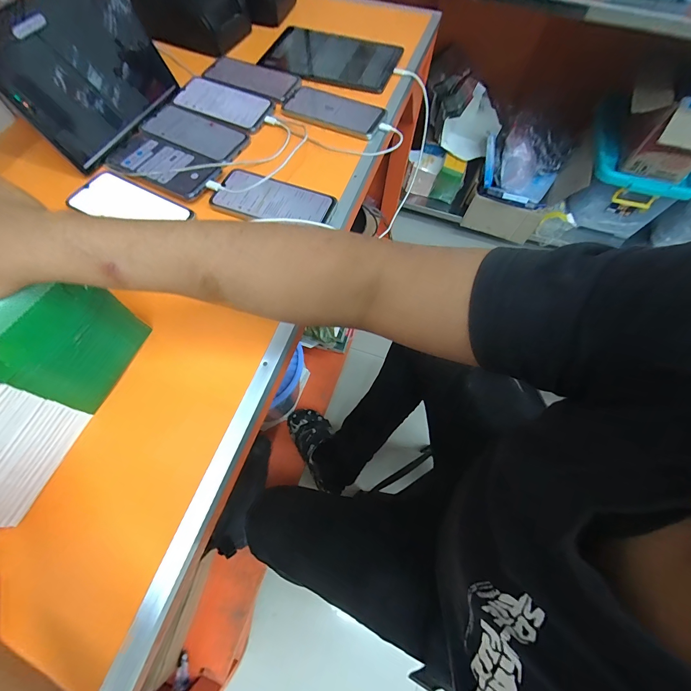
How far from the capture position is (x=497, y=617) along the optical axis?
225 millimetres

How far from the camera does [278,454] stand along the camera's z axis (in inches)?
38.11

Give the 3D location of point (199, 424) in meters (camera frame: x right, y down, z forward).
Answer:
(-0.179, 0.098, 0.404)

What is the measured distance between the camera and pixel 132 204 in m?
0.462

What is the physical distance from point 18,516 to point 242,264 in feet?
1.035

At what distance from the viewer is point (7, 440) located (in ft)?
0.906

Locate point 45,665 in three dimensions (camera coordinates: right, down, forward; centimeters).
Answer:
(-23.5, 25.0, 25.7)

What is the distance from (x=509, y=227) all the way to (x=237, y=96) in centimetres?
127.7

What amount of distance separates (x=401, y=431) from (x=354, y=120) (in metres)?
0.909

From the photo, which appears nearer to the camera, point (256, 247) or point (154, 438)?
point (256, 247)

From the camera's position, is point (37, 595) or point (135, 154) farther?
point (135, 154)

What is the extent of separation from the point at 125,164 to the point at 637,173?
1713mm

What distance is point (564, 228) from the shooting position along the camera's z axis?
1469 mm

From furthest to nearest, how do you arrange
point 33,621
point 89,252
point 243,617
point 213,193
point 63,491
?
point 243,617 → point 213,193 → point 63,491 → point 33,621 → point 89,252

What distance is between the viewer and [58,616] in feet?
0.919

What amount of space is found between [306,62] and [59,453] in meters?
0.824

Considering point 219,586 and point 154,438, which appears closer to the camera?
point 154,438

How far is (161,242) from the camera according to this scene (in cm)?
23.0

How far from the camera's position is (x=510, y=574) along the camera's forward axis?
0.809ft

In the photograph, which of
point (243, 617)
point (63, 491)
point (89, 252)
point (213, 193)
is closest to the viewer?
point (89, 252)

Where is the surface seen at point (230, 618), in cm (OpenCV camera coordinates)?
(-28.6, 67.9, 81.6)

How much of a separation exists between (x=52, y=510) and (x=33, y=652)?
0.113 metres

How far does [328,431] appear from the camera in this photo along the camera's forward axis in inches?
36.91
